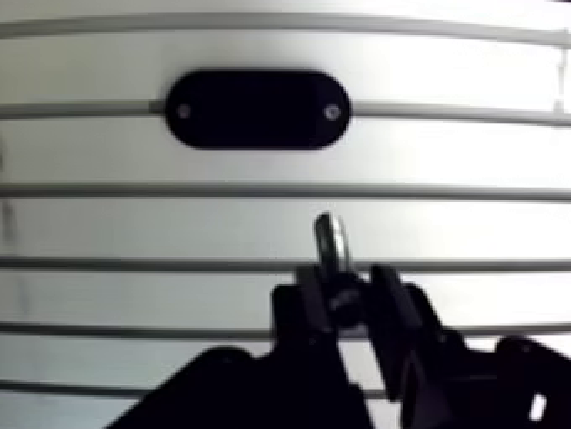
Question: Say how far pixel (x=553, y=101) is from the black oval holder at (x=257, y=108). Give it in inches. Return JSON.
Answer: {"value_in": 7.2}

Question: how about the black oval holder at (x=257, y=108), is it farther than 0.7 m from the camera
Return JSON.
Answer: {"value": false}

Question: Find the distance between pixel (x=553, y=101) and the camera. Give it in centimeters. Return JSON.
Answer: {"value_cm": 37.2}

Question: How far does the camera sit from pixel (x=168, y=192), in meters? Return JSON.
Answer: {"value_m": 0.383}

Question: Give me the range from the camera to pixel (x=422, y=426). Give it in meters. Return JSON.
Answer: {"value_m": 0.127}

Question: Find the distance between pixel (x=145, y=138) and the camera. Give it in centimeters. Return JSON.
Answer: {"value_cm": 36.8}

